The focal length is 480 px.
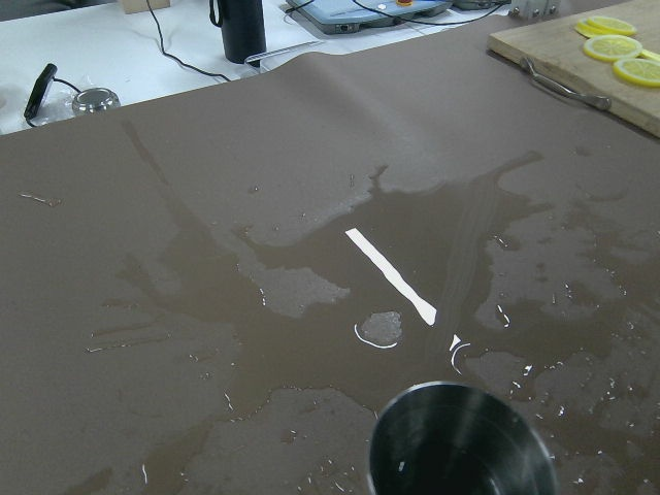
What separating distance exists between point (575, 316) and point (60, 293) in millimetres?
328

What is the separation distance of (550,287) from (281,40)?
722mm

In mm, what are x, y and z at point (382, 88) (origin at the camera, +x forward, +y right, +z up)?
(513, 55, 174)

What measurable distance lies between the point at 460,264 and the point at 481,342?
0.06m

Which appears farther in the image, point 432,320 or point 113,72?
point 113,72

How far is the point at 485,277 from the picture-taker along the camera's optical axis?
321 mm

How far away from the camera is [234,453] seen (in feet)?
0.78

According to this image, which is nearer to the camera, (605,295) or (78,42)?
(605,295)

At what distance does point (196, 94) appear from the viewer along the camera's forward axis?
0.50 meters

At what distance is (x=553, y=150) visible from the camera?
430mm

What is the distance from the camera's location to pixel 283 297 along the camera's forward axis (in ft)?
1.01

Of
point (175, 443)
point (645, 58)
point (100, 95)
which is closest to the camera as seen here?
point (175, 443)

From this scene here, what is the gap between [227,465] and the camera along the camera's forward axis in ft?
0.77

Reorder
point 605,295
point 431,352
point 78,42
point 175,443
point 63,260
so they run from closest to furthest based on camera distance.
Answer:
point 175,443 → point 431,352 → point 605,295 → point 63,260 → point 78,42

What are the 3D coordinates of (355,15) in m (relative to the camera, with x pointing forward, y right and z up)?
(0.871, 0.045, 0.426)

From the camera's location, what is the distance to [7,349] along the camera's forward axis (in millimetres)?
280

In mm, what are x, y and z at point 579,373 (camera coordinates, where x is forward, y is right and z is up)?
(270, 140, -70)

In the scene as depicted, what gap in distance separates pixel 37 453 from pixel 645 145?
51.5 centimetres

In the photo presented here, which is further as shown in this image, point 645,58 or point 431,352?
point 645,58

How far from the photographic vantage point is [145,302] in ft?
1.00

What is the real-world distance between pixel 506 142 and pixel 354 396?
29.2 centimetres

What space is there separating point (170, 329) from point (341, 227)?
140 millimetres

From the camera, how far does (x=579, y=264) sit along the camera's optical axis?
0.33m
